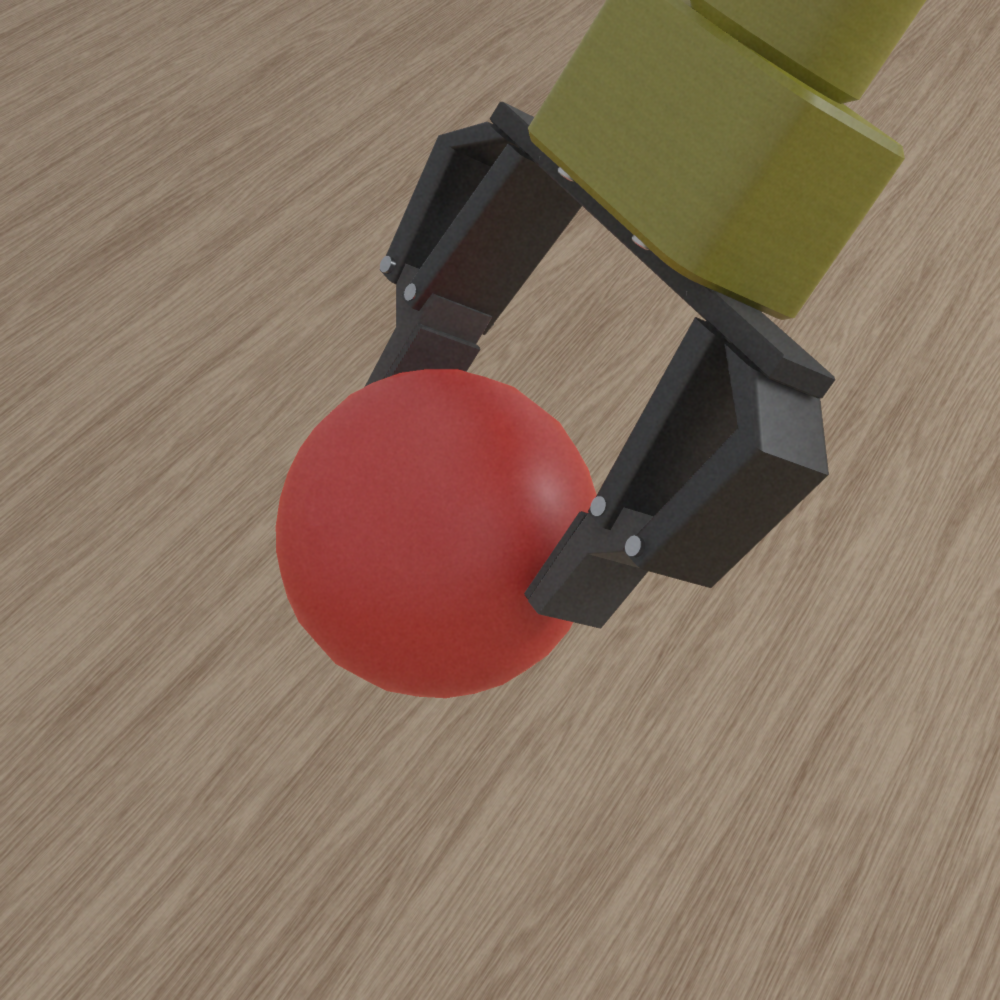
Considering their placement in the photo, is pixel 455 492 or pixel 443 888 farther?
pixel 443 888

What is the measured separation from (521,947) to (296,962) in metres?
0.096

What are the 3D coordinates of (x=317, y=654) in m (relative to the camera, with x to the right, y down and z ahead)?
(-0.094, 0.080, 0.930)

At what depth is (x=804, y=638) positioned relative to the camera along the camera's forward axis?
0.932m

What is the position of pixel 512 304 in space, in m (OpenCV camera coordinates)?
(0.009, -0.133, 1.224)

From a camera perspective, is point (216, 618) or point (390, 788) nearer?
point (390, 788)

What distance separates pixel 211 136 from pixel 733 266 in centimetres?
113.1

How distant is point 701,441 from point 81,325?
88.1cm

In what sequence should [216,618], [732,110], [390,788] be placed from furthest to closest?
1. [216,618]
2. [390,788]
3. [732,110]

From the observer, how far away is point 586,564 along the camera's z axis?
15.98 inches

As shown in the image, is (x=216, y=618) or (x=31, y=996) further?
(x=216, y=618)

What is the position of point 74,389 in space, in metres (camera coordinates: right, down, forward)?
(-0.271, -0.070, 1.146)

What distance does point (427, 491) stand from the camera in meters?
0.412

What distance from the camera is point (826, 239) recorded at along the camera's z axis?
0.401 metres

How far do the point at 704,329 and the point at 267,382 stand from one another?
785mm

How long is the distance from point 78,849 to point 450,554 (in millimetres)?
473

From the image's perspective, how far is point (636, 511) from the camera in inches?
15.79

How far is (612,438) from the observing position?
1.088 meters

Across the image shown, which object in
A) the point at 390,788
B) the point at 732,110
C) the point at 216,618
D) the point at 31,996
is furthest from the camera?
the point at 216,618

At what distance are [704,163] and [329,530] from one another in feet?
0.396

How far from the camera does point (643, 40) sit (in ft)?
1.337

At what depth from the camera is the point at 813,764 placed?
0.857 m

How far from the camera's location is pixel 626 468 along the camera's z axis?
39.6 cm
